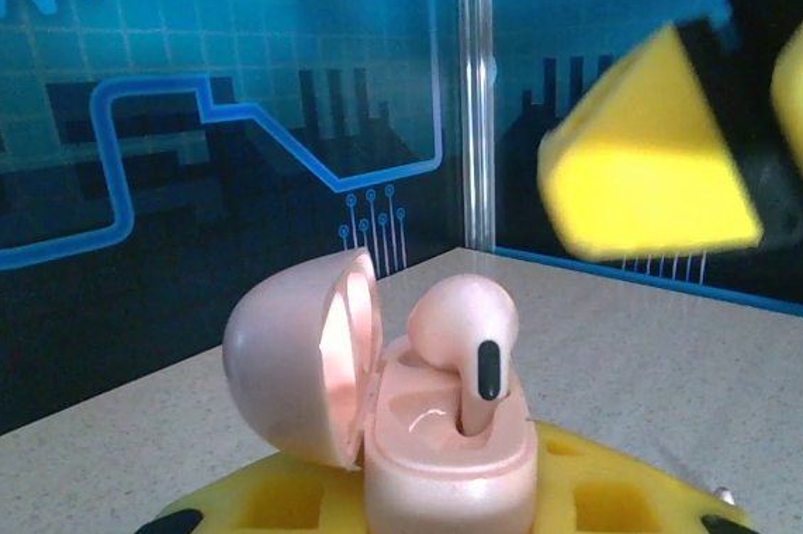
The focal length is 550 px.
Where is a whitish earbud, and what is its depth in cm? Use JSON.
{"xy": [464, 321], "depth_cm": 7.5}
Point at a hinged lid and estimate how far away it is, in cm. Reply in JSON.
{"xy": [303, 342], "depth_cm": 5.8}
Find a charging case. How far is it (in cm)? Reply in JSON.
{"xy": [318, 388], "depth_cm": 5.8}
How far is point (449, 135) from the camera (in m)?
0.879
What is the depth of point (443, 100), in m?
0.857
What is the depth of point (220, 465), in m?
0.423
